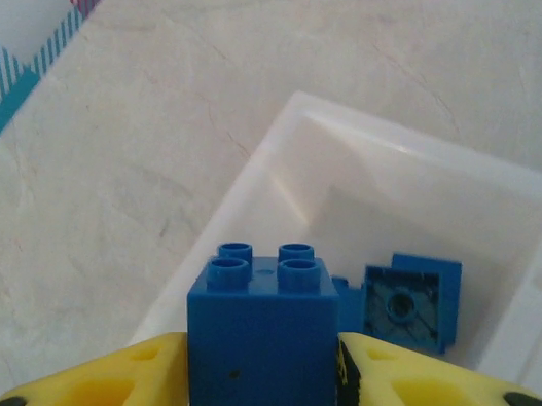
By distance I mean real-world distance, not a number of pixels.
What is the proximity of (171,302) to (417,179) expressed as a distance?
115 mm

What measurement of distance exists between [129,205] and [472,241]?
221mm

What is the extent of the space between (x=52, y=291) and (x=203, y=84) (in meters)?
0.189

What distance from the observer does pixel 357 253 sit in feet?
0.739

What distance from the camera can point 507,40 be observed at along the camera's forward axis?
25.2 centimetres

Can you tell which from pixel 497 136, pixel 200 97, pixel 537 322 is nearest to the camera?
pixel 537 322

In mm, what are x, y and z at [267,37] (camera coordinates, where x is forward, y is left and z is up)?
(313, 3, 129)

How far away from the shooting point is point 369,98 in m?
0.264

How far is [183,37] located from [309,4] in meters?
0.109

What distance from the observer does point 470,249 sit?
19.9cm

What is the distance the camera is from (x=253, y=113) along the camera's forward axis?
0.944 feet

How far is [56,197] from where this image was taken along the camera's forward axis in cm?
31.5

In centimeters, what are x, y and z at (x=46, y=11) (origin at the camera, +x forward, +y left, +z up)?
(42.1, 24.1, 20.6)

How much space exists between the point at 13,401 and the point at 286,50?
285mm

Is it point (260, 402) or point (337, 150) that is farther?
point (337, 150)

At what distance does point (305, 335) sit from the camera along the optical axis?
8.1 cm

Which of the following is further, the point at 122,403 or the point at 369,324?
the point at 369,324

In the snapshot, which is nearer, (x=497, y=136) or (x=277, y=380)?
(x=277, y=380)

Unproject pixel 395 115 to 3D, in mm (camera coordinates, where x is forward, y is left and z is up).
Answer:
(254, -77, 54)

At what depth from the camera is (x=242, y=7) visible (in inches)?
13.19

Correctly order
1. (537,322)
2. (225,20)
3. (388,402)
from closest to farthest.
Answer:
(388,402) < (537,322) < (225,20)

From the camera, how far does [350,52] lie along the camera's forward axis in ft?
0.928
